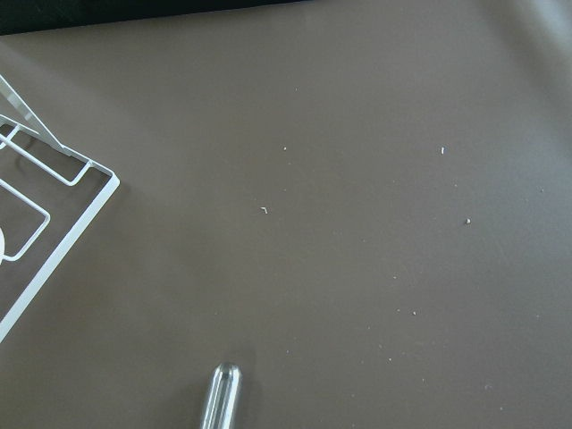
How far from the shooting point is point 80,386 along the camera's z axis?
0.30 meters

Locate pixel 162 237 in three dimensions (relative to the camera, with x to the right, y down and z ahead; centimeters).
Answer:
(-10.3, 1.7, 34.6)

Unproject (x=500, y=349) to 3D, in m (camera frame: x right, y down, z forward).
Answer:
(0.168, 0.103, 0.324)

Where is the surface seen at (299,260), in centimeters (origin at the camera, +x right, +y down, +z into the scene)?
(1.1, 3.6, 34.4)

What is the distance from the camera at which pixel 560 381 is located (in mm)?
317

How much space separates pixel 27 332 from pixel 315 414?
0.23 metres

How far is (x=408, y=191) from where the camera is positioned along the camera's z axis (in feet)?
1.22

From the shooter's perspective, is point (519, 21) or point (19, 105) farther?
point (519, 21)

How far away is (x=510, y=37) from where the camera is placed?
0.44 m

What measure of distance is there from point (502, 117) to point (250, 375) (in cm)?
33.5

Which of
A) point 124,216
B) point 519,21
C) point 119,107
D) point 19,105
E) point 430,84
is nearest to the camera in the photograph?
point 19,105

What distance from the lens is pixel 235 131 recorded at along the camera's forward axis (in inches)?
15.23

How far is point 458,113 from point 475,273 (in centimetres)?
15.9

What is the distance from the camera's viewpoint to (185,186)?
1.194 feet

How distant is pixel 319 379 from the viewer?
0.31 m

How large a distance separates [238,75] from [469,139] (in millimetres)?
232

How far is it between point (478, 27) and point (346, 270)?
31.1cm

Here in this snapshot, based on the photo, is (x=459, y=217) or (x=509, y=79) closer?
(x=459, y=217)

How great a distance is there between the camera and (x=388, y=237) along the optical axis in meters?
0.35

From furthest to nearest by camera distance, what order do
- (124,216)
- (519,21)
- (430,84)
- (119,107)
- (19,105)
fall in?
(519,21)
(430,84)
(119,107)
(124,216)
(19,105)

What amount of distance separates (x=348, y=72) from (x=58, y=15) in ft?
0.97

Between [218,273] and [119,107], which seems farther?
[119,107]

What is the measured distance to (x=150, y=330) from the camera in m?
0.32
